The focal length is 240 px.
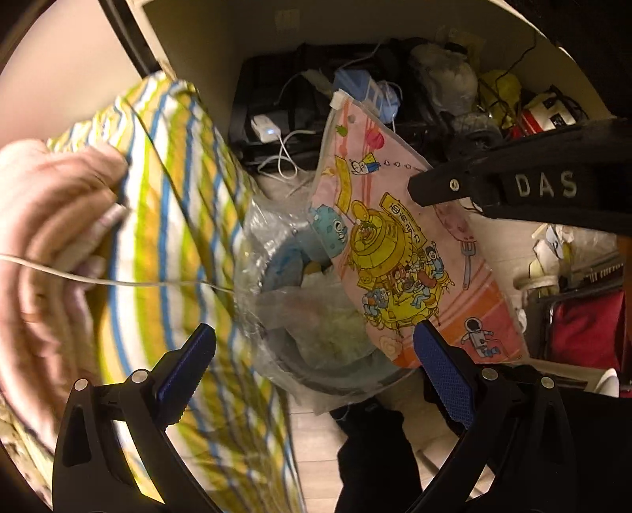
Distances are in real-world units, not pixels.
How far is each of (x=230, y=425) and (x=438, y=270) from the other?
1.041ft

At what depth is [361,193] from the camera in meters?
0.165

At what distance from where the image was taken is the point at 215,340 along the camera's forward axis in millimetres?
107

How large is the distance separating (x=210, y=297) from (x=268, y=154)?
41.9cm

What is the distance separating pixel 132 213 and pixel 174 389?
21.1 centimetres

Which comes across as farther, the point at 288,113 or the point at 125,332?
the point at 288,113

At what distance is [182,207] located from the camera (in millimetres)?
245

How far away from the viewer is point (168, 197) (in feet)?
0.739

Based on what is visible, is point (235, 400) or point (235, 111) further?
point (235, 111)

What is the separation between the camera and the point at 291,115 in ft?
1.821

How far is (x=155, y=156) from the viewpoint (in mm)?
217

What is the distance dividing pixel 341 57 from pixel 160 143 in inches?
29.46

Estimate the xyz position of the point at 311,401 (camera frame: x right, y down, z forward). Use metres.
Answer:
(-0.003, 0.184, 0.266)

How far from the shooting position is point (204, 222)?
0.281m

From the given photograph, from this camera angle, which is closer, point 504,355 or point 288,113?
point 504,355

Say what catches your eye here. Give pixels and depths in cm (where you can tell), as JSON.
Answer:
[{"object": "white cable", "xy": [117, 283]}, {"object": "flat pink cartoon-printed bag", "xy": [411, 252], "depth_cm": 15.0}, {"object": "pink blanket", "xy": [51, 244]}, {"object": "round trash bin", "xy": [312, 307], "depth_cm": 31.1}]

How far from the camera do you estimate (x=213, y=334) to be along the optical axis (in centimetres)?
10.6

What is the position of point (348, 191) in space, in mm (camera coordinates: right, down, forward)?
(26, -48, 174)
